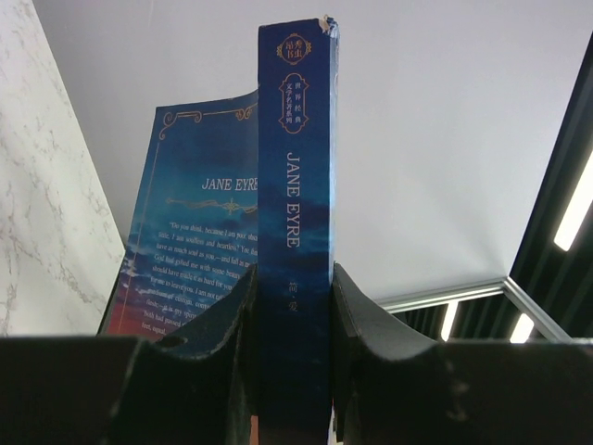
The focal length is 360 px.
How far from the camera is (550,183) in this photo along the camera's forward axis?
2.299 metres

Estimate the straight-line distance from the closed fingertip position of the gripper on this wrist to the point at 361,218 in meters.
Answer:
0.681

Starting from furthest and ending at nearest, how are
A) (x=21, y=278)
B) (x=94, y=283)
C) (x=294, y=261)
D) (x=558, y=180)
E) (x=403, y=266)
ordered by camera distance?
(x=558, y=180)
(x=403, y=266)
(x=94, y=283)
(x=21, y=278)
(x=294, y=261)

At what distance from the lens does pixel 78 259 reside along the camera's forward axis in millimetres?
476

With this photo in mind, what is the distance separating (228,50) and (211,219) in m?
0.484

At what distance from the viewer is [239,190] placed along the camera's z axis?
0.184 m

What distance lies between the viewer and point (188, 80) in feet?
1.949

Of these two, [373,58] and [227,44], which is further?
[373,58]

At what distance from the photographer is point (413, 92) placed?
2.225 feet

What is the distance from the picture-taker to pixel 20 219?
0.366 m

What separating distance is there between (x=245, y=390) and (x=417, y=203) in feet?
2.612

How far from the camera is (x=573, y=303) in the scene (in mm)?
2283

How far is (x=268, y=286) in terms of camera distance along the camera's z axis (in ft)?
0.377

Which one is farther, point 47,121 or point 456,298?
point 456,298

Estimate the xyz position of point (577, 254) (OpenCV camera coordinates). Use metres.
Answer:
(1.713, 0.191, 2.229)

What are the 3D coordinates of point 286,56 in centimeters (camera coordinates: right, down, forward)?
(-0.5, -5.1, 11.0)

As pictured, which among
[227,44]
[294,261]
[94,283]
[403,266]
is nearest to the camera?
[294,261]

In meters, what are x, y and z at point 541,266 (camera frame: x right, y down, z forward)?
(1.674, 0.299, 2.510)

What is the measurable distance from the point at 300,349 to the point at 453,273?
3.148 feet

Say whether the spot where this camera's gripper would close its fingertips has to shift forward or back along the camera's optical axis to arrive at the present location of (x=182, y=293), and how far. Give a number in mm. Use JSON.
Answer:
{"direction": "forward", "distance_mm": 46}

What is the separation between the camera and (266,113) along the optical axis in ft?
0.370

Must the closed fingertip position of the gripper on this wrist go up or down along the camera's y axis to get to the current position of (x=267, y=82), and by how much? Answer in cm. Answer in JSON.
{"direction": "up", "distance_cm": 6.2}

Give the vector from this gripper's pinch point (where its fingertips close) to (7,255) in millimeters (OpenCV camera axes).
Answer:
(-276, 11, 190)

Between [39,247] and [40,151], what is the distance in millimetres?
114

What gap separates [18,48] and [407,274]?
0.866 m

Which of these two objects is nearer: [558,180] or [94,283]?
[94,283]

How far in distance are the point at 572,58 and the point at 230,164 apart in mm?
820
